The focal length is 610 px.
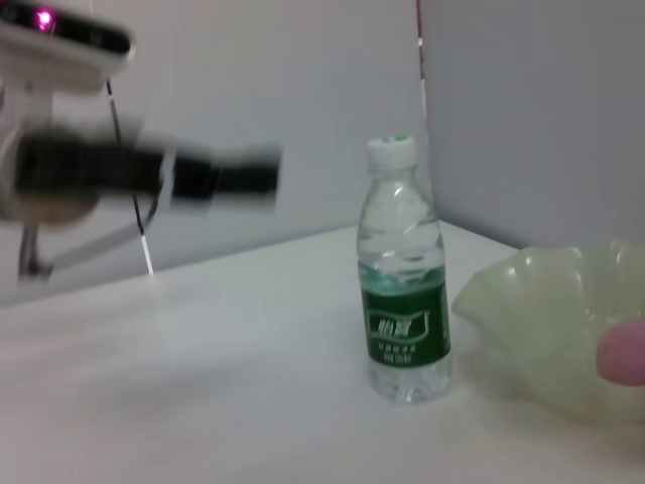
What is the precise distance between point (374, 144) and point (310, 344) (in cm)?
21.0

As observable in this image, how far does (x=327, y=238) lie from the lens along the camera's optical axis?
32.32 inches

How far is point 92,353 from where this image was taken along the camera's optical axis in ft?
1.859

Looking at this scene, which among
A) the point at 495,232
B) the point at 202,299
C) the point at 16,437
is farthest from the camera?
the point at 495,232

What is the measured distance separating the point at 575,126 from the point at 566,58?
0.203 feet

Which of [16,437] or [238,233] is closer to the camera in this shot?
[16,437]

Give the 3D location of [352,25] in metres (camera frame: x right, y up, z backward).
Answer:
(0.029, 0.276, -0.777)

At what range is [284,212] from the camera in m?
0.820

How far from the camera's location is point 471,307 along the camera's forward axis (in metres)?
0.441

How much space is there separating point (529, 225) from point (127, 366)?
43.8cm

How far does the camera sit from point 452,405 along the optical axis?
0.414 meters

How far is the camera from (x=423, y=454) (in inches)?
14.57

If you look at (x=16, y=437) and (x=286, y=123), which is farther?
(x=286, y=123)

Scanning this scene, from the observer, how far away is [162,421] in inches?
17.36

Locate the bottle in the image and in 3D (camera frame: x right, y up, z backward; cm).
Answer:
[406,269], at (5.0, -1.7, -39.4)

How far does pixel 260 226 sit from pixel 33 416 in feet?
1.312

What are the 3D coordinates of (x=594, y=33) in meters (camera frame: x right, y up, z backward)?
(0.226, 0.179, -0.527)

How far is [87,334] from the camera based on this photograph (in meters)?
0.609
